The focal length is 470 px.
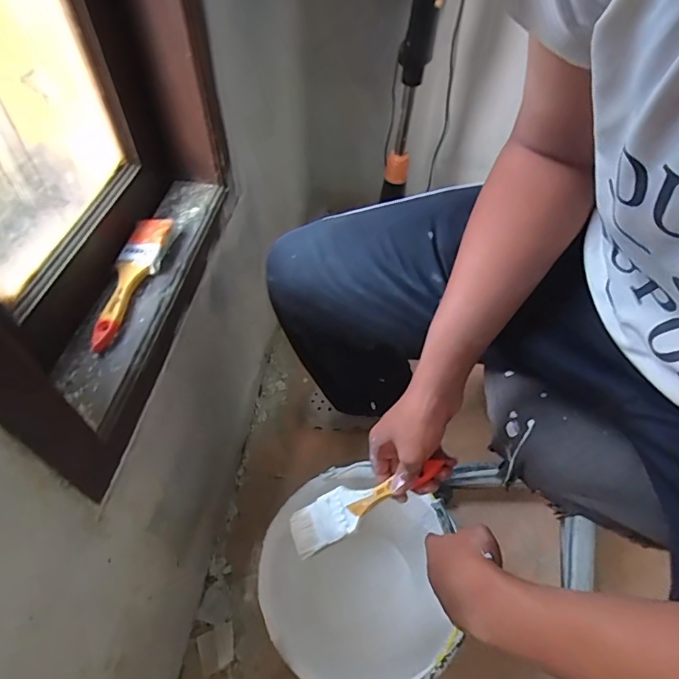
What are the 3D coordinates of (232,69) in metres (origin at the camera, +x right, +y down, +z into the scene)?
(-0.196, -0.496, 0.844)

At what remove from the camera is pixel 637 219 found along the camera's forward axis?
0.286 m

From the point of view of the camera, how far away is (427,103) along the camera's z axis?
1050 millimetres

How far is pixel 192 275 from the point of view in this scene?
0.582m

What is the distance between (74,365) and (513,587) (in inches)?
17.72

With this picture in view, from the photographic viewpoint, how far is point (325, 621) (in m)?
0.625

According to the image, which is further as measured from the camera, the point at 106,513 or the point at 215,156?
the point at 215,156

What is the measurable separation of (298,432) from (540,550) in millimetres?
503

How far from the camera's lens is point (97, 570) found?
0.460m

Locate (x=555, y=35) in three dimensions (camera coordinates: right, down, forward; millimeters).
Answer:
(131, -185, 283)

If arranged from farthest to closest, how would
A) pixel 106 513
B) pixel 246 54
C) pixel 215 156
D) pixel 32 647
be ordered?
pixel 246 54 > pixel 215 156 > pixel 106 513 > pixel 32 647

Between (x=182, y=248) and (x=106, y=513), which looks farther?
(x=182, y=248)

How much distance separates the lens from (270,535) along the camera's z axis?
67.3cm

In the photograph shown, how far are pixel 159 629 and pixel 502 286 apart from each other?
610 millimetres

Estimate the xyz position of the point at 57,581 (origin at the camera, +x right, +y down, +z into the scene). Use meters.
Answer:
(-0.239, 0.205, 0.396)

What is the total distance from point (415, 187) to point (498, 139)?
8.73 inches

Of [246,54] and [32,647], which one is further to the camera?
[246,54]

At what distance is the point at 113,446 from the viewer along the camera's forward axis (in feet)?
1.496

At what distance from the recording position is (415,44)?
77.1cm

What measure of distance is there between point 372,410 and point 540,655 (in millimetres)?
584

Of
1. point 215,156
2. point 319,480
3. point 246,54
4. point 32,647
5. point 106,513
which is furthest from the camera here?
point 246,54

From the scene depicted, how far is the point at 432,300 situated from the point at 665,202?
0.267 metres

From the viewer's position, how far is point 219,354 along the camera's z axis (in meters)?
0.852
